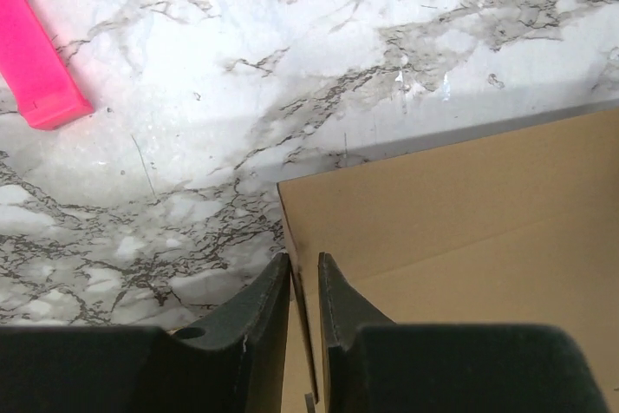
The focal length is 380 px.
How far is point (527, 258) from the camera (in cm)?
25.2
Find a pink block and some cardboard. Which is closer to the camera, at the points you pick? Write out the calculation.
Pink block: at (3, 22), depth ≈ 16.2 cm
Cardboard: at (509, 227), depth ≈ 23.8 cm
Depths: 16.2 < 23.8
Closer to the camera: pink block
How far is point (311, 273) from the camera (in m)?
0.212
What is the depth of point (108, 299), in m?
0.211
